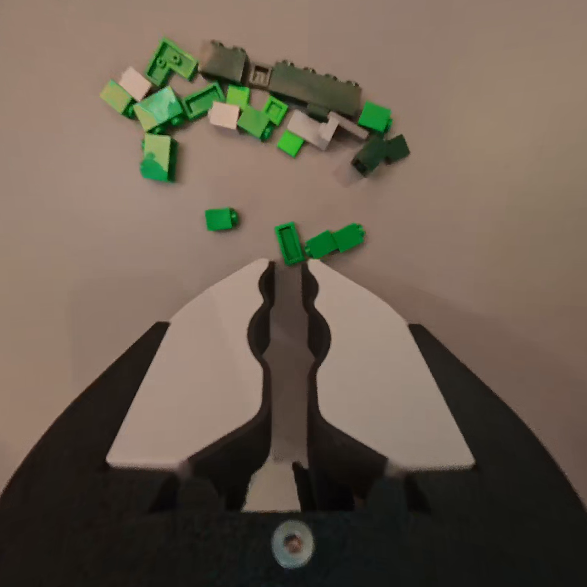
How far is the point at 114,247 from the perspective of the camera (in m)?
0.150

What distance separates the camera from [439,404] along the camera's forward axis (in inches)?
2.95

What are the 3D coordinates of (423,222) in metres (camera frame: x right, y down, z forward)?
(0.050, -0.028, 0.142)

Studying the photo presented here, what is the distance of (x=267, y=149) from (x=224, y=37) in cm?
4.2

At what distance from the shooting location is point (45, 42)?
0.136 meters

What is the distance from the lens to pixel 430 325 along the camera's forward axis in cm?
14.9

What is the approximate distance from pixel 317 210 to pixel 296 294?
0.113ft

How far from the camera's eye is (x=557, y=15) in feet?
0.413

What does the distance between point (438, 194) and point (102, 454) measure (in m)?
0.134

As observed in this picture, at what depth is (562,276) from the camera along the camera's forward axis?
0.468 ft

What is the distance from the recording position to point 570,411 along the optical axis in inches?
6.01

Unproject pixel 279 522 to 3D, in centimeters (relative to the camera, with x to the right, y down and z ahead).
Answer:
(-0.2, 3.2, 5.2)

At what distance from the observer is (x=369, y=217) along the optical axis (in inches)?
5.61

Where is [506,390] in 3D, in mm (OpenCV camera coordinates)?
(88, 40, 152)

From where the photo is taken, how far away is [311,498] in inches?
6.54

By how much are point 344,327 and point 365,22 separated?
0.112m
